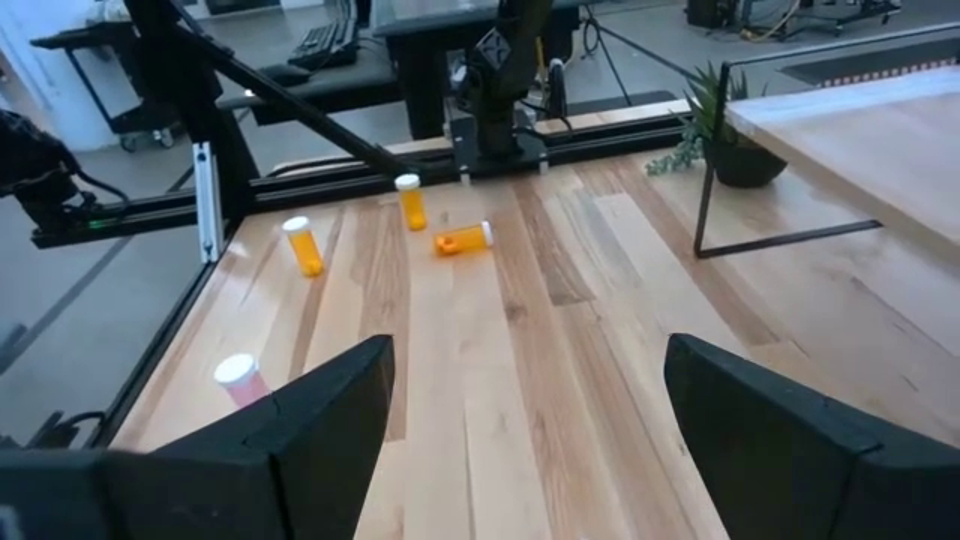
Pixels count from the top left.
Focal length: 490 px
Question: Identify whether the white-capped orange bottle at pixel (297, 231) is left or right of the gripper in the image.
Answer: left

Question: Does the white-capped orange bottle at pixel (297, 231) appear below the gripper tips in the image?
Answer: no

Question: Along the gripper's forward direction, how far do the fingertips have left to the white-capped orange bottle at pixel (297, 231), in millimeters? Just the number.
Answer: 387

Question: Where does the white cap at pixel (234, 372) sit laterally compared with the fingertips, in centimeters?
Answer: 18.2 to the left

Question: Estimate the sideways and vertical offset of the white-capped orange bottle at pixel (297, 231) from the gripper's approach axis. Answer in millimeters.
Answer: 206 to the left; 80 down

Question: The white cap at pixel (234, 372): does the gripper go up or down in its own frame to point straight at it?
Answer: down

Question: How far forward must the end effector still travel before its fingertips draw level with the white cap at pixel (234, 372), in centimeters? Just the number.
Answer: 18.6

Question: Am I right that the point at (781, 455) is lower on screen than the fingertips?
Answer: yes

